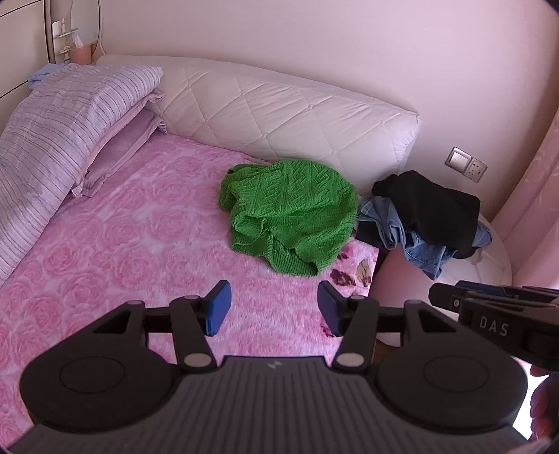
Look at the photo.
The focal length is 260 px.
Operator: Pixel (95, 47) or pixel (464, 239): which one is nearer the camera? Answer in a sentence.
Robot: Of the two, pixel (95, 47) and pixel (464, 239), the one nearest the camera is pixel (464, 239).
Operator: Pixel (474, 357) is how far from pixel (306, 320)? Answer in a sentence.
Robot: Pixel (306, 320) and pixel (474, 357) are 0.49 m apart.
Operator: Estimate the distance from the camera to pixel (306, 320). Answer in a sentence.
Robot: The photo places pixel (306, 320) at a depth of 0.52 m.
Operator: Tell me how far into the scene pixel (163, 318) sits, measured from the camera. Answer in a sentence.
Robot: Pixel (163, 318) lies at roughly 0.09 m from the camera.
